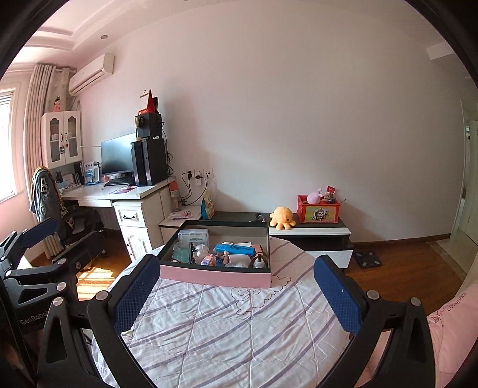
- Does the red toy crate at (318,209) need moving right or left to be centred horizontally in the frame?
Options: right | left
- left
- Which direction, right or left, would a robot push the yellow plush octopus to get it to the white box at (193,236)?
Options: left | right
- left
- Left or right: which way does the low dark cabinet at (311,231) travel to reach the pink-sided open box at (215,276) in this shot?
Options: right | left
- left
- Express, in the camera's frame, the shift needed to bring the small bottle at (259,263) to the location of the pink-sided open box at (215,276): left/right, up/down, forward/back.
Options: 9.8 cm right, 3.3 cm up and 0.2 cm forward | 9.8 cm left, 3.3 cm up and 0.2 cm forward | 9.8 cm left, 3.3 cm down and 0.2 cm forward | 9.8 cm right, 3.3 cm down and 0.2 cm forward
- 9.8 cm left, 3.3 cm down and 0.2 cm forward
- In the robot's view, is the yellow plush octopus narrower than 40 cm?
Options: No | Yes
- Yes
